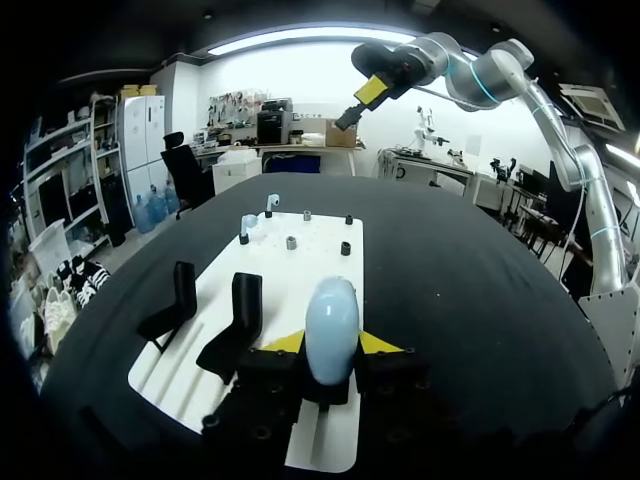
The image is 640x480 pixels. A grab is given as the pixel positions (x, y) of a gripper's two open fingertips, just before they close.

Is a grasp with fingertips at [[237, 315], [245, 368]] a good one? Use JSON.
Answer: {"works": false, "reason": "too_narrow"}

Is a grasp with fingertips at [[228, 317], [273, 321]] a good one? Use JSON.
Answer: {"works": true}

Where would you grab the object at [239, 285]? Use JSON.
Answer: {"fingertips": [[214, 331], [271, 347]]}

